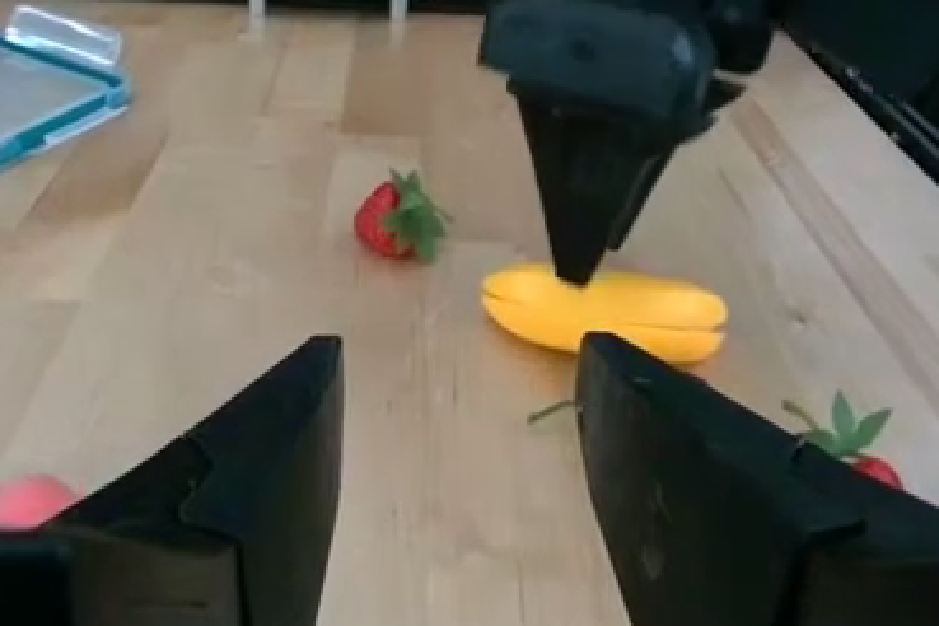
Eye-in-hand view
(1) Determine if the end effector, advanced 60 cm along its pointing direction, would still be short of the strawberry at pixel 400,225.
Solution: no
